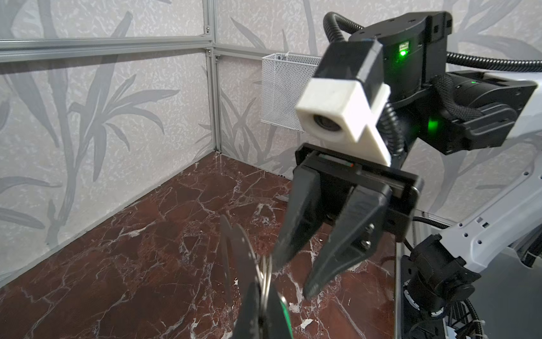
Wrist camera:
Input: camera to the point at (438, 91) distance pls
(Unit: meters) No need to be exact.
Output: 0.20
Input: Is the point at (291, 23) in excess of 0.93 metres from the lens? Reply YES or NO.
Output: NO.
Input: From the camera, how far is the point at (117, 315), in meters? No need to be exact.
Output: 0.39
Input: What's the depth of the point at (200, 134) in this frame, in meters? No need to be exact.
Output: 0.87
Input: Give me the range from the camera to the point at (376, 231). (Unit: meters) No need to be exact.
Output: 0.17
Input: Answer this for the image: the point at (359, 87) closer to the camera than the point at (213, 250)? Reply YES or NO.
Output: YES.
